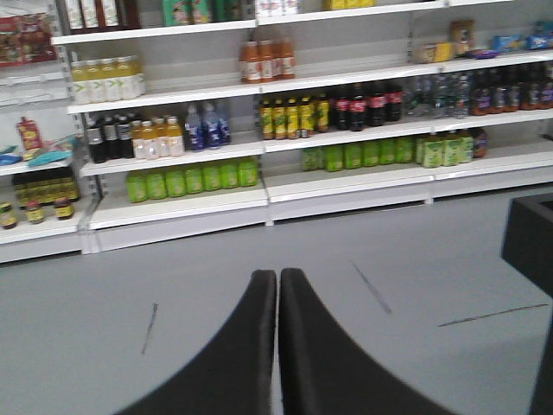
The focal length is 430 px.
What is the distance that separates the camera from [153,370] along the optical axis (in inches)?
55.09

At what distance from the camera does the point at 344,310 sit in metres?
1.590

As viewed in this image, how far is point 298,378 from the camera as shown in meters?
0.073

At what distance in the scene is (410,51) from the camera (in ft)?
8.008

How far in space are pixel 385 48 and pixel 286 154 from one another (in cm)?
81.1

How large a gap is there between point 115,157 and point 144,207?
0.955 ft

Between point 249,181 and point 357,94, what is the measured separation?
2.442 feet

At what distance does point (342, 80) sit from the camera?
2.127 m

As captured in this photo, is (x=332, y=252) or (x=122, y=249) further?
(x=122, y=249)

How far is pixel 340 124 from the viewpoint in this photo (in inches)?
90.53

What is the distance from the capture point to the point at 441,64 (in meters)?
2.189

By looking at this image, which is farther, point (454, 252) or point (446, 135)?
point (446, 135)

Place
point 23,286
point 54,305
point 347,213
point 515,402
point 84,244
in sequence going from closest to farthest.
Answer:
point 515,402 < point 54,305 < point 23,286 < point 84,244 < point 347,213

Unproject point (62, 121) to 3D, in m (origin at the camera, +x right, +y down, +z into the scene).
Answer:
(-1.136, -0.395, 2.319)

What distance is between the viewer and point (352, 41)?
2.366 meters

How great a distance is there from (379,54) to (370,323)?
1561 mm

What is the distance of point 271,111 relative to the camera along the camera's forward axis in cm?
220.5

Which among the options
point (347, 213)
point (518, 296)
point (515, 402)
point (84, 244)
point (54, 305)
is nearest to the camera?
point (515, 402)

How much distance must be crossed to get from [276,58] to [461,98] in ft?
3.308

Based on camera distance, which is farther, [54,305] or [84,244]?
[84,244]

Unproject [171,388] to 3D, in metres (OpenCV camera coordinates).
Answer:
(-0.015, 0.029, 0.065)

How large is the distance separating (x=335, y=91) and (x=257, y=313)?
236.5 cm

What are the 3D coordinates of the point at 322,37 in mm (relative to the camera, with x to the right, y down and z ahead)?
(261, -854, 2331)
